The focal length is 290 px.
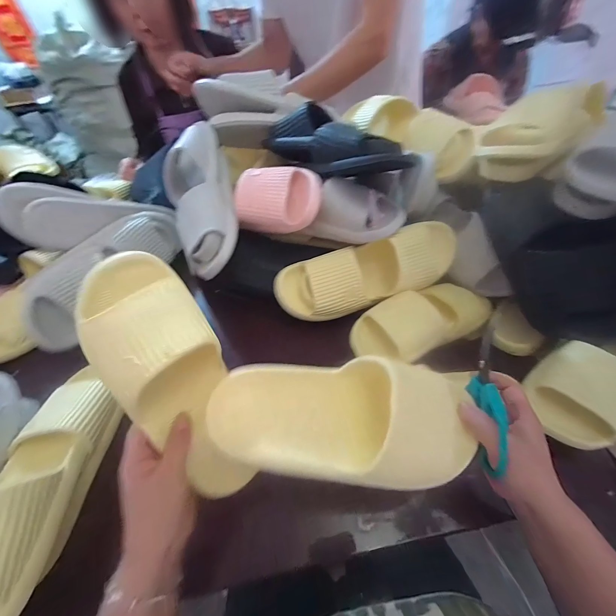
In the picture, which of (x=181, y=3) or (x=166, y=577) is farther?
(x=181, y=3)

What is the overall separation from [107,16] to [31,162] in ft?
1.322

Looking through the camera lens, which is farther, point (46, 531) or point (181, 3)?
point (181, 3)

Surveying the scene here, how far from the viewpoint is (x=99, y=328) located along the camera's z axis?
9.92 inches

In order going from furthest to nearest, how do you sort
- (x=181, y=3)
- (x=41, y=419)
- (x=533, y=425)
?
(x=181, y=3) → (x=41, y=419) → (x=533, y=425)

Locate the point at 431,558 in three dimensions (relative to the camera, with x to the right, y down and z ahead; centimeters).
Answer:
(21.6, 43.8, 50.2)

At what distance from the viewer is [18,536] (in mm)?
265

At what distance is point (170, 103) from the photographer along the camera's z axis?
86.6cm

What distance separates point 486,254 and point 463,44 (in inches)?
40.72

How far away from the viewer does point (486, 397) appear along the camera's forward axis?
0.932 ft

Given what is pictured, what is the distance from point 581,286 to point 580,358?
105 millimetres

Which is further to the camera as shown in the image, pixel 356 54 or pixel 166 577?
pixel 356 54

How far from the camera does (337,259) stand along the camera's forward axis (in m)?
0.466

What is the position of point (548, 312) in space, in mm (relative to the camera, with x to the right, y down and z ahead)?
(352, 7, 421)

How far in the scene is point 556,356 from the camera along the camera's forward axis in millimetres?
378

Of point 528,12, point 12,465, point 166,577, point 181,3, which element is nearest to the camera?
point 166,577

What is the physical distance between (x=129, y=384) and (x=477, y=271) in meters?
0.520

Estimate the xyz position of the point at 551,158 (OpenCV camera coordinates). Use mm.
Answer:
(333, -204, 393)

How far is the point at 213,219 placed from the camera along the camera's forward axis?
43.6 cm

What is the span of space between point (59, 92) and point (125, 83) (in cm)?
168.0

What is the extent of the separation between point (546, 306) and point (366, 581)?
1.786ft

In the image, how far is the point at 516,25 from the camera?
0.929 m

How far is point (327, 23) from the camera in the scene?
27.58 inches
